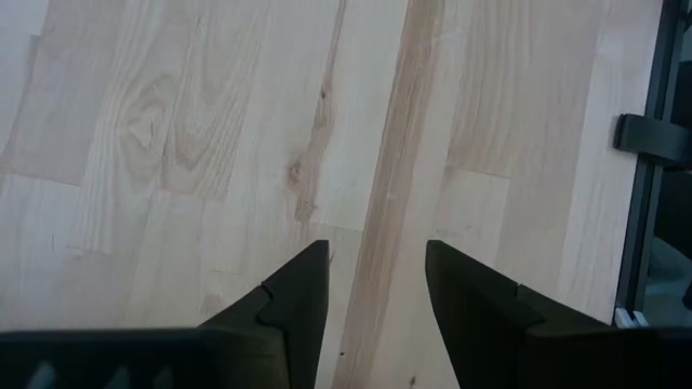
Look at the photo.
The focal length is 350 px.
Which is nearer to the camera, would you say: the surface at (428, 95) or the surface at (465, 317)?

surface at (465, 317)

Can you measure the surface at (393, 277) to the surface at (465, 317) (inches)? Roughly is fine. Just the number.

6

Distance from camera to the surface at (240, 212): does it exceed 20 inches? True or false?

False

